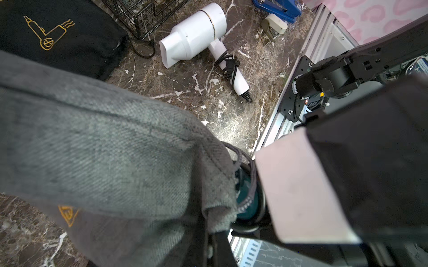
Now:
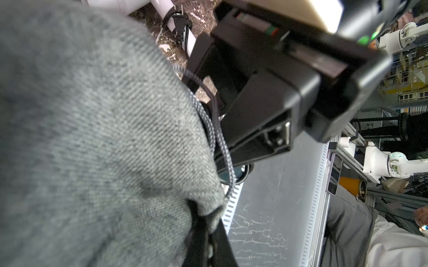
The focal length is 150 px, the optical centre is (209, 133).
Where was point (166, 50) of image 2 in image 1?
[215, 83]
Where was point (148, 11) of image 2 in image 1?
[204, 52]
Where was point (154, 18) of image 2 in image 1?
[208, 58]
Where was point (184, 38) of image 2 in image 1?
[232, 75]
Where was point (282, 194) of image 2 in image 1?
hidden
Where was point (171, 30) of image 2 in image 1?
[222, 68]
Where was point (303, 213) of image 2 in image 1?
hidden
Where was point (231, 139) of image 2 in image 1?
moved
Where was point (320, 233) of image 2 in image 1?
out of view
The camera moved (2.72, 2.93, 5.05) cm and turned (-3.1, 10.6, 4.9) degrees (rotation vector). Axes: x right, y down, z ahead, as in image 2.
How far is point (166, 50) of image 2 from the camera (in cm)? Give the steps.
In image 1: (215, 83)
Lens distortion: small, but non-square pixels can throw off triangulation
Estimated depth ≈ 32.1 cm
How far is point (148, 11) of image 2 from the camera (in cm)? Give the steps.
In image 1: (204, 52)
Lens distortion: small, but non-square pixels can throw off triangulation
Estimated depth ≈ 30.7 cm
